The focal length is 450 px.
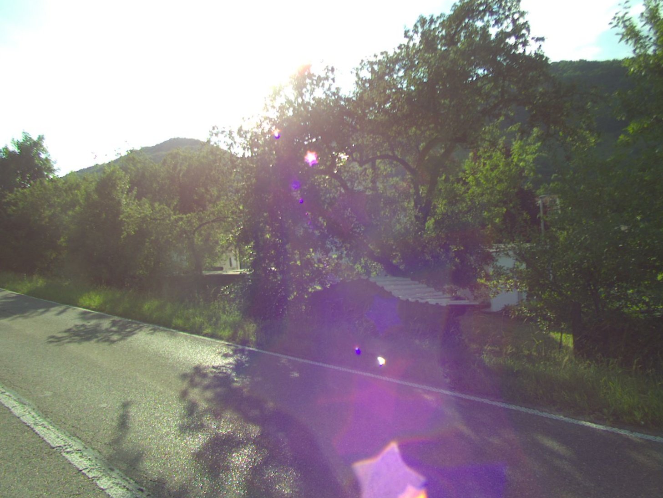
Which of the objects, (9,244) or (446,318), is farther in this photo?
(9,244)

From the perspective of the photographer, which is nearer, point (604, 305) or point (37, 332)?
point (604, 305)

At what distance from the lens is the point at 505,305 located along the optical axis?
718 inches

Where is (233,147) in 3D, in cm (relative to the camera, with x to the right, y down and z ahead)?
(-258, -259, 1184)

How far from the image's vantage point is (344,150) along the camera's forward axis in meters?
10.3

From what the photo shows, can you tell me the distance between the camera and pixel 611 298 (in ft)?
20.9

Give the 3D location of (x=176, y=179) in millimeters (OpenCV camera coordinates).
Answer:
(-7610, -3293, 21944)

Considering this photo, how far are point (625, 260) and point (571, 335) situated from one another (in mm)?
8387

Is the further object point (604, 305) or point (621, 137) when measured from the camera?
point (604, 305)

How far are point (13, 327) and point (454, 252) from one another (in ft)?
31.4

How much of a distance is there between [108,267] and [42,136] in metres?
19.7

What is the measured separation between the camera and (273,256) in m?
10.1

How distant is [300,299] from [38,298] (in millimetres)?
9102

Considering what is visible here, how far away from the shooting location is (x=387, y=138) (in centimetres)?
1006

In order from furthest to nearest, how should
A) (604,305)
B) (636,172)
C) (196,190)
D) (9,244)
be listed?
(9,244) > (196,190) > (604,305) > (636,172)

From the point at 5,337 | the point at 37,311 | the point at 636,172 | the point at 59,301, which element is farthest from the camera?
the point at 59,301

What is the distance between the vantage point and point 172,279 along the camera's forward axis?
45.2 feet

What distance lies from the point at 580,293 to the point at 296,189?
17.1 ft

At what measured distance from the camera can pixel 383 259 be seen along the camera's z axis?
1149 centimetres

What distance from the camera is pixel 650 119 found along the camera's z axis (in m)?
5.51

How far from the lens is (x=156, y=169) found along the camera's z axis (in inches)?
916

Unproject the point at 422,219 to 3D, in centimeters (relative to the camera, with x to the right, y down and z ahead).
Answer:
(239, -76, 1200)

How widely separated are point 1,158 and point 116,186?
1705 cm
